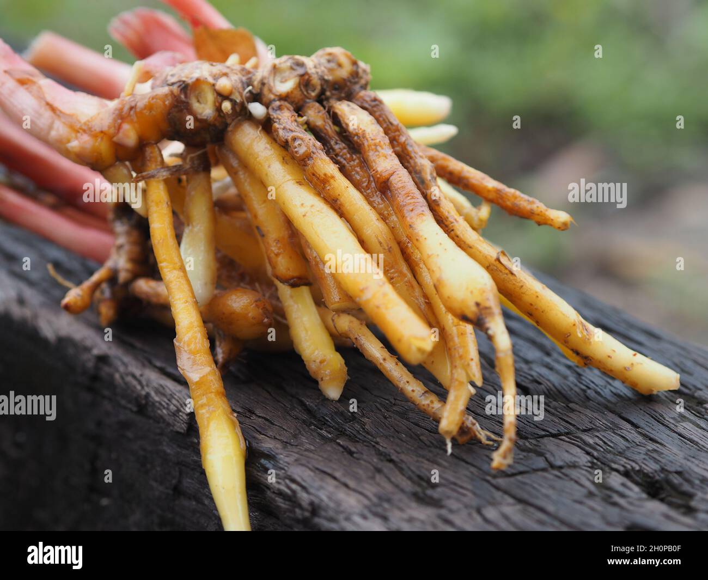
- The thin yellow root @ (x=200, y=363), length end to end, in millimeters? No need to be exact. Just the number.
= 89
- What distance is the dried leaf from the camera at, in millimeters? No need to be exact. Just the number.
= 286
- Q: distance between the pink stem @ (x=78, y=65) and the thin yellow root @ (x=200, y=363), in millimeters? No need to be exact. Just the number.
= 137
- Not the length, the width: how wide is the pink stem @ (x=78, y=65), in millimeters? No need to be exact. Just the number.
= 13
